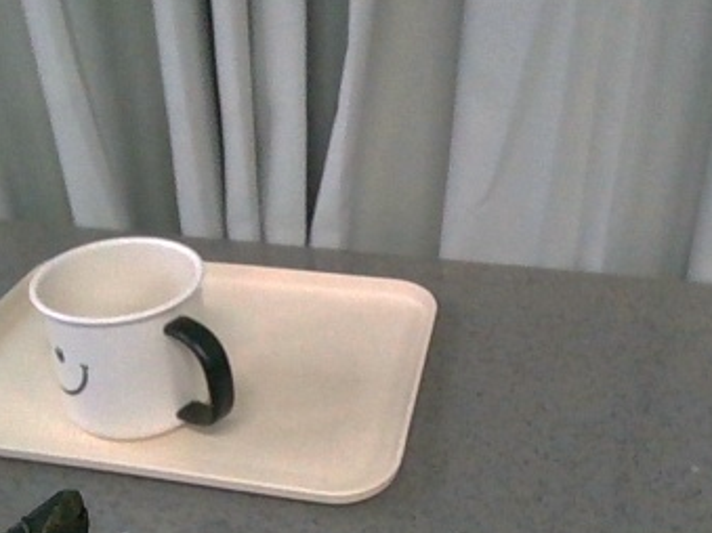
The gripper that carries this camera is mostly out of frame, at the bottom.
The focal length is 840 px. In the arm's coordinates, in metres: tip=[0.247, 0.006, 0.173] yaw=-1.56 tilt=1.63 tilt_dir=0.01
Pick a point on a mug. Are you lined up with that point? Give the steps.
Mug: at (143, 370)
Where the gripper would land if it went straight down: below the image
Error right in the image ≈ -0.132 m
Error up in the image ≈ 0.309 m
Image right, in the arm's axes = (cos(yaw), sin(yaw)) = (cos(-1.56), sin(-1.56)) = (0.011, -1.000)
Image up, in the arm's axes = (-sin(yaw), cos(yaw)) = (1.000, 0.011)
Move = error right × image right + error up × image up = -0.132 × (0.011, -1.000) + 0.309 × (1.000, 0.011) = (0.308, 0.135) m
Target = tip + move = (0.247, 0.006) + (0.308, 0.135) = (0.555, 0.141) m
Length of the move = √(0.308² + 0.135²) = 0.336 m
Lined up (within 0.02 m)? 0.336 ≥ 0.02, so no
